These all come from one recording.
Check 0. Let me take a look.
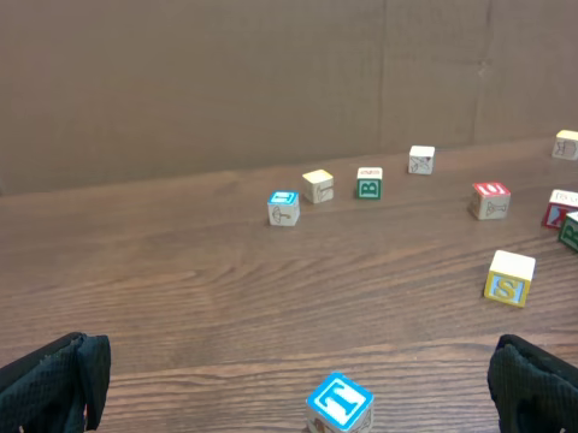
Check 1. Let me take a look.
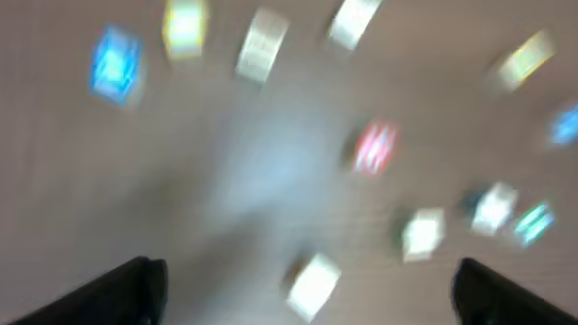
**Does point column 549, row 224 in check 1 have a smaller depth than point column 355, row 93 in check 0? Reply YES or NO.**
YES

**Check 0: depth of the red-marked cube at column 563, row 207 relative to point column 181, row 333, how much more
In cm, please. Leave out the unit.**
6.3

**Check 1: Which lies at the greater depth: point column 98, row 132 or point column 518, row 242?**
point column 518, row 242

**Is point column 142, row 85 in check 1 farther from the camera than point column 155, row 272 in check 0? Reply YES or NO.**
NO

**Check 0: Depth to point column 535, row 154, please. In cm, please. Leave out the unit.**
56.9

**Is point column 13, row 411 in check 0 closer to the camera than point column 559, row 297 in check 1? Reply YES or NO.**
YES

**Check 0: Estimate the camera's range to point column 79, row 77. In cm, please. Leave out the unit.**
58.2

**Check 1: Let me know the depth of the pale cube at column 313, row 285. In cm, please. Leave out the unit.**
26.7

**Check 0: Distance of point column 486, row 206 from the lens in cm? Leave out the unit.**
42.7

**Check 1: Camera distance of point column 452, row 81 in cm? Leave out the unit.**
34.9

